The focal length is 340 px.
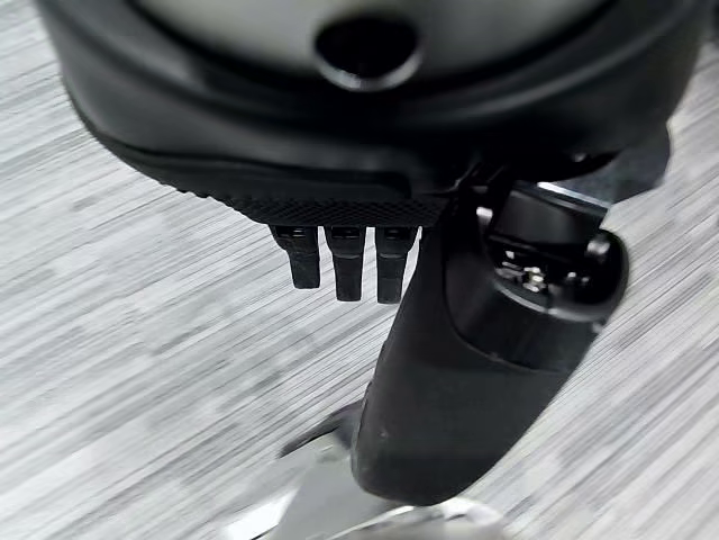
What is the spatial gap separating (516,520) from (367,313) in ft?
1.445

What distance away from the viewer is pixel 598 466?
2.104 ft

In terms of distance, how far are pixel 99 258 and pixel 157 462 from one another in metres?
0.340

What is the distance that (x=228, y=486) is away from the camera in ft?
1.740

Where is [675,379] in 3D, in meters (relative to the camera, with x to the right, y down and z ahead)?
(0.630, 0.201, 0.708)

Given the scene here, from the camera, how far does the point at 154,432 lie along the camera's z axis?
1.741ft

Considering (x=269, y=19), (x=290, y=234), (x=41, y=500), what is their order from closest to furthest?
(x=269, y=19) < (x=290, y=234) < (x=41, y=500)

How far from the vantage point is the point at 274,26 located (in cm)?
3.9

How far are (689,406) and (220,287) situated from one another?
37.83 inches

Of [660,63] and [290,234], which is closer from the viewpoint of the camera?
[660,63]

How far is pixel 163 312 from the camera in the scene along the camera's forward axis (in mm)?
559

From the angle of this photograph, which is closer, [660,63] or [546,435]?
[660,63]

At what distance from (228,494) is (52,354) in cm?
34.9

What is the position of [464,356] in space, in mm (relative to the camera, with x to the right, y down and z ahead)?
(18, 14, 68)

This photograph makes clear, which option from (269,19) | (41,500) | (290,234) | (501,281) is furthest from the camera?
(41,500)

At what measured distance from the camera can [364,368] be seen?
0.589 m

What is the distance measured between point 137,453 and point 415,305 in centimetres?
63.8

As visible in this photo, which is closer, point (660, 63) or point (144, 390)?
point (660, 63)

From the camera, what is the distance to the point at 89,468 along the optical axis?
511mm

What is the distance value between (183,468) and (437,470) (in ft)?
1.927

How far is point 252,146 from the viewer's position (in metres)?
0.051

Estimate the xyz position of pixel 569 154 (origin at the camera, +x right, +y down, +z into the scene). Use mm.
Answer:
(31, -21, 54)

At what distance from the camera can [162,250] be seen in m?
0.574
